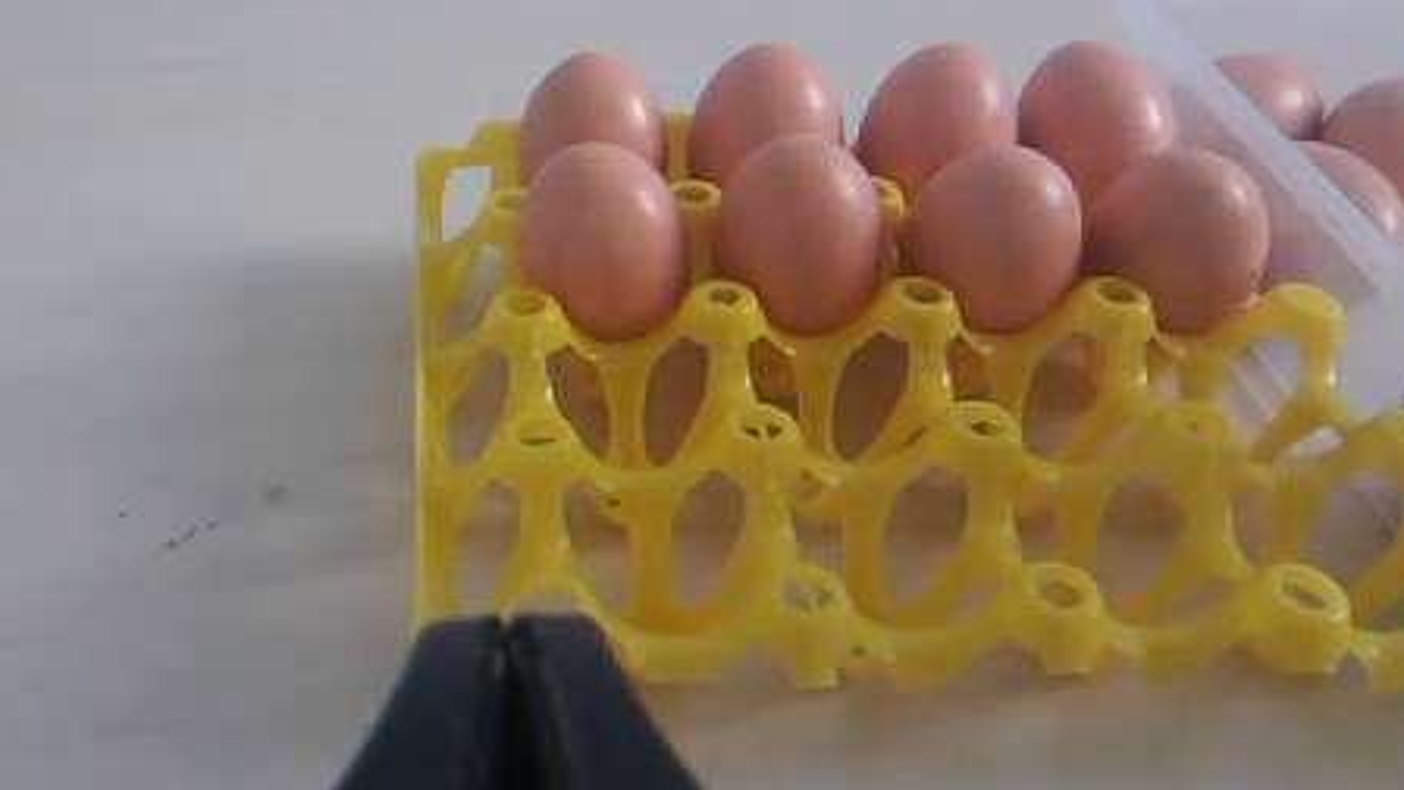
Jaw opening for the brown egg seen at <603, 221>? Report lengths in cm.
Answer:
4.6
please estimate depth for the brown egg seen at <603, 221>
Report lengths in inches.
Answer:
14.1
